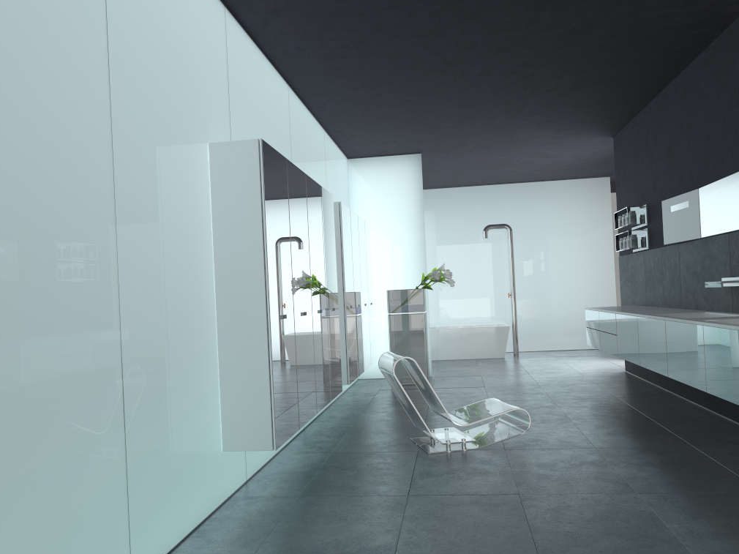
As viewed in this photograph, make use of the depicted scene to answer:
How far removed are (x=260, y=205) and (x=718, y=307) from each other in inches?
190

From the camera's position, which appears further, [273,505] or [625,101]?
[625,101]

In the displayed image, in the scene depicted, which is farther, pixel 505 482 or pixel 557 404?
pixel 557 404

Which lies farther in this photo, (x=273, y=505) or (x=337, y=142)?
(x=337, y=142)

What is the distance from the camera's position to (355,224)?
892 cm

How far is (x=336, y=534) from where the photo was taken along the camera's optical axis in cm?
386

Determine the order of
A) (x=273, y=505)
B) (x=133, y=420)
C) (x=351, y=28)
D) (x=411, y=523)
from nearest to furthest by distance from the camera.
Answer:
1. (x=133, y=420)
2. (x=411, y=523)
3. (x=273, y=505)
4. (x=351, y=28)

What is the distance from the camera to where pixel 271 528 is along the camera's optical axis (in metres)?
4.02

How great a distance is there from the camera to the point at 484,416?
19.2 feet

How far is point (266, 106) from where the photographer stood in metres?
6.27

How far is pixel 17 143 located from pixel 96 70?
2.59 ft

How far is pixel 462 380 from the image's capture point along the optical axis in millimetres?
10335

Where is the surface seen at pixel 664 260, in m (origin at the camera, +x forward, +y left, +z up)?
(8.22, -3.74, 0.20)

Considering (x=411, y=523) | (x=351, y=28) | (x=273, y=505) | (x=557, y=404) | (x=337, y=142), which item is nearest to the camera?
(x=411, y=523)

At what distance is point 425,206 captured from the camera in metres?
14.8

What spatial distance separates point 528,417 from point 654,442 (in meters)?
1.11

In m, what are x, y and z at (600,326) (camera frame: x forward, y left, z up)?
(8.76, -3.12, -0.66)

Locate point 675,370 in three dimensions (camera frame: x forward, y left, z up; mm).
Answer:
(5814, -2753, -842)

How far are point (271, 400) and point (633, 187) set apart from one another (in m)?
7.10

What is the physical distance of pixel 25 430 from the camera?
254cm

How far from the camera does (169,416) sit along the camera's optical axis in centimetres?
381

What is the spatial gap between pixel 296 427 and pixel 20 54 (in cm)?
338

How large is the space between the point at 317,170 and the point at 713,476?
575 cm
